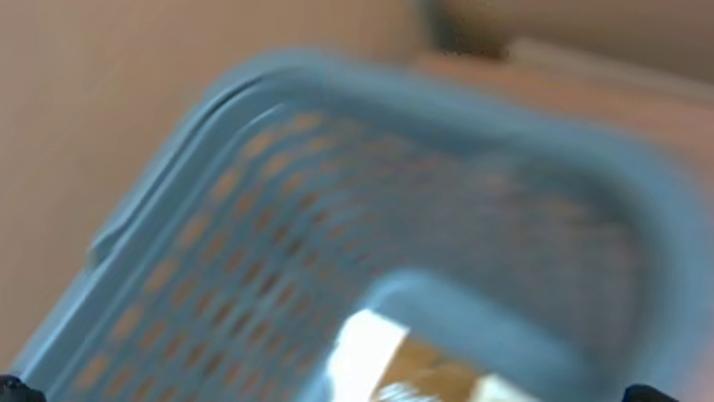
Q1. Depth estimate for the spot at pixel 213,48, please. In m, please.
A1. The camera is 0.495m from the spot at pixel 213,48.

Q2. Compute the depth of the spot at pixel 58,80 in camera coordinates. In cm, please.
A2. Estimated at 40.1cm.

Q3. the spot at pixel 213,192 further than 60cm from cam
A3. no

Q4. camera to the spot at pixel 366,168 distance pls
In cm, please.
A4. Roughly 40.6cm from the viewpoint.

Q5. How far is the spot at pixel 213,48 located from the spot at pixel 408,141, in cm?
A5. It's about 23.6cm.

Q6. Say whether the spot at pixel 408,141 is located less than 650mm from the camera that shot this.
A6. yes

